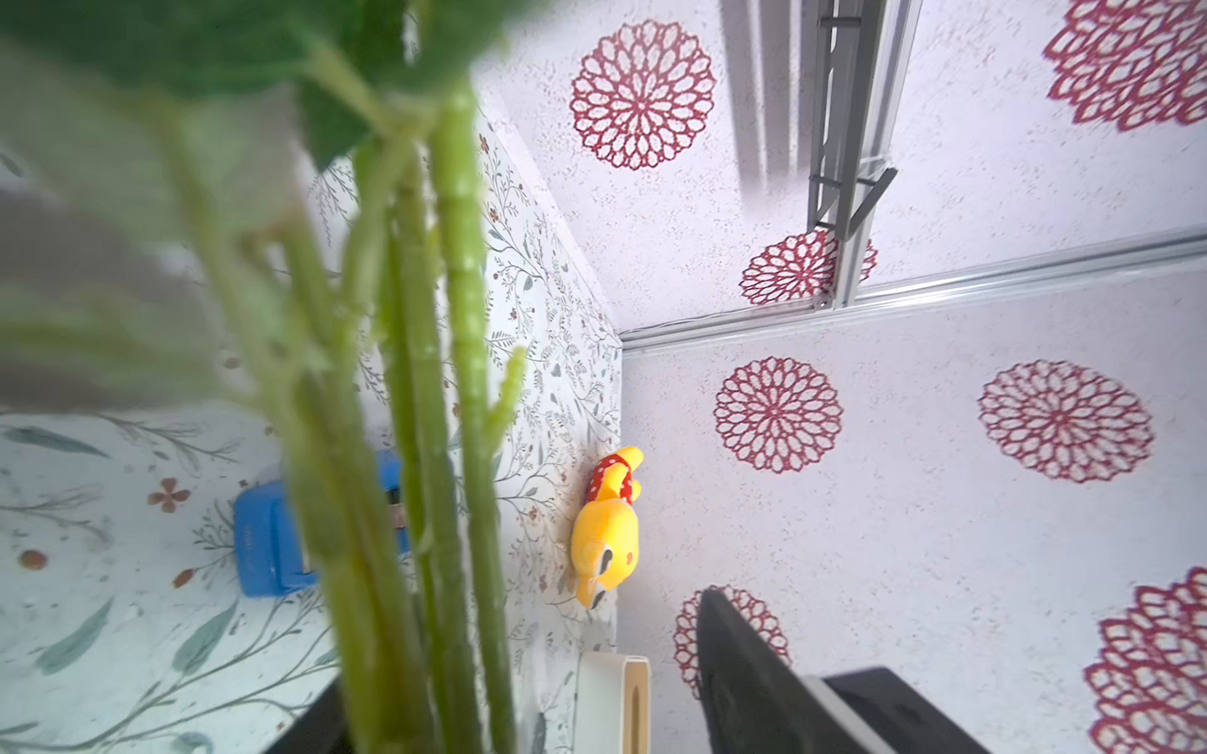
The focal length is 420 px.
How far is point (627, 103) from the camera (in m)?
0.491
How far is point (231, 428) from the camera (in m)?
0.212
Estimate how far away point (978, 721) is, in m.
0.512
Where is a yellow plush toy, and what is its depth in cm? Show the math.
Position in the image: (605, 553)
Endpoints: (574, 526), (637, 529)
Size in pixels = √((637 − 574)² + (529 − 526)²) = 63 px
True size ≈ 7.8 cm
Distance from the camera = focal length × true size ÷ size in pixels = 420 × 7.8 ÷ 63 = 52.0 cm
